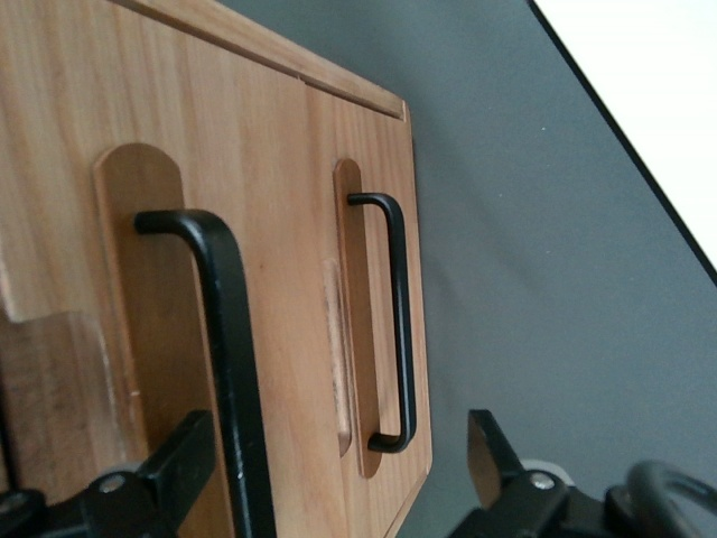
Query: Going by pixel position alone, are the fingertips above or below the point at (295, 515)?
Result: above
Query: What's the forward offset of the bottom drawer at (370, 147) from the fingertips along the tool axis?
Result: 6.3 in
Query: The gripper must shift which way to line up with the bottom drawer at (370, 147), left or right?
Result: right
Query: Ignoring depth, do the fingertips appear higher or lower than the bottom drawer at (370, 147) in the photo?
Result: lower
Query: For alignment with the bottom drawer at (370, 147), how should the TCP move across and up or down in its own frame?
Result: right 0.5 in and up 4.7 in
